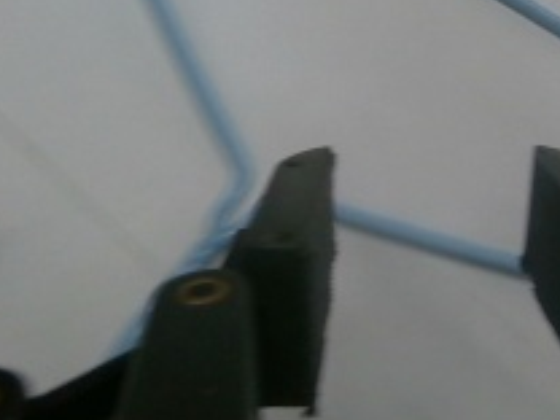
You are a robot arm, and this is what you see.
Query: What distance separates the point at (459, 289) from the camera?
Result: approximately 14.4 cm
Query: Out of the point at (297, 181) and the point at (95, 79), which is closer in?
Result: the point at (297, 181)
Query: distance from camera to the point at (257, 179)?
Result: approximately 16.0 cm
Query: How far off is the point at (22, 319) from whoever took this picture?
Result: approximately 15.8 cm
